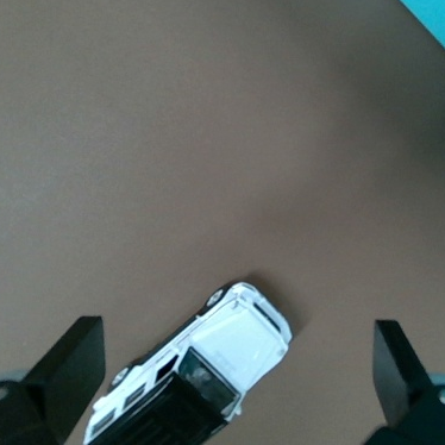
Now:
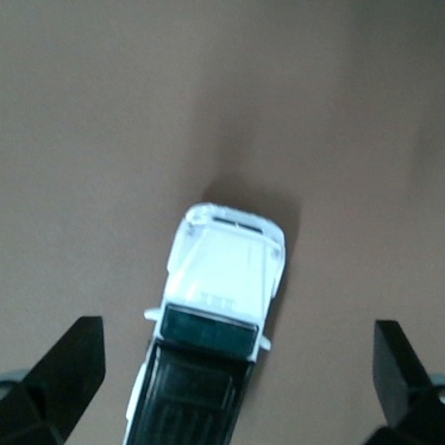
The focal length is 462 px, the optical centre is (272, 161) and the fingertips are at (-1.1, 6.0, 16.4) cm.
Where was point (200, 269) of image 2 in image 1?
[226, 334]
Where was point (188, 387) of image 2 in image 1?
[175, 415]
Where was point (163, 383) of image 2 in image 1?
[161, 403]
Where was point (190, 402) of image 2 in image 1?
[170, 426]
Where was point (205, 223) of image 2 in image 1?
[247, 305]
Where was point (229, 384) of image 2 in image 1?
[202, 429]
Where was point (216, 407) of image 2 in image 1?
[185, 439]
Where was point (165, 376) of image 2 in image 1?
[165, 399]
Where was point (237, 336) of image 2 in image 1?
[223, 395]
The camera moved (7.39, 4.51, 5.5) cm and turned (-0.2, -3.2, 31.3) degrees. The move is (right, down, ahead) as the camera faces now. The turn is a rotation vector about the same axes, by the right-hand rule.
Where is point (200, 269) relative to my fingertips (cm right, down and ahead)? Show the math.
Match in image 1: (226, 334)
Lens distortion: small
Corrected for the turn = (226, 334) rotated by (0.2, 3.2, -31.3) degrees = (347, 324)
Disparity in x = 347 − 200 = 147 px
Pixels from centre = 347 − 272 = 75 px
Depth = (focal length × move right − pixels from centre × move ahead) ÷ disparity = (462 × 7.39 − 75 × 5.5) ÷ 147 = (3414.18 − 412.5) ÷ 147 = 3001.68 ÷ 147 = 20.4 cm
Right of the camera = (x − centre x) × depth ÷ focal length = (200 − 272) × 20.4 ÷ 462 = -3.2 cm
Down from the camera = (y − centre y) × depth ÷ focal length = (269 − 161) × 20.4 ÷ 462 = 4.8 cm
Offset = (right, down, depth) − fingertips = (-3.2, 4.8, 20.4) − (-1.1, 6.0, 16.4) = (-2.1, -1.2, 4.0) cm
Is that point where the fingertips would close? no
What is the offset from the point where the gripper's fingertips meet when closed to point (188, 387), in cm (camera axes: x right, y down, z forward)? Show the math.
Match in image 1: (175, 415)
Lens distortion: small
Corrected for the turn = (175, 415) rotated by (0.2, 3.2, -31.3) degrees = (345, 419)
Disparity in x = 345 − 188 = 157 px
Pixels from centre = 345 − 272 = 73 px
Depth = (focal length × move right − pixels from centre × move ahead) ÷ disparity = (462 × 7.39 − 73 × 5.5) ÷ 157 = (3414.18 − 401.5) ÷ 157 = 3012.68 ÷ 157 = 19.2 cm
Right of the camera = (x − centre x) × depth ÷ focal length = (188 − 272) × 19.2 ÷ 462 = -3.5 cm
Down from the camera = (y − centre y) × depth ÷ focal length = (387 − 161) × 19.2 ÷ 462 = 9.4 cm
Offset = (right, down, depth) − fingertips = (-3.5, 9.4, 19.2) − (-1.1, 6.0, 16.4) = (-2.4, 3.4, 2.8) cm
Is that point where the fingertips would close? no
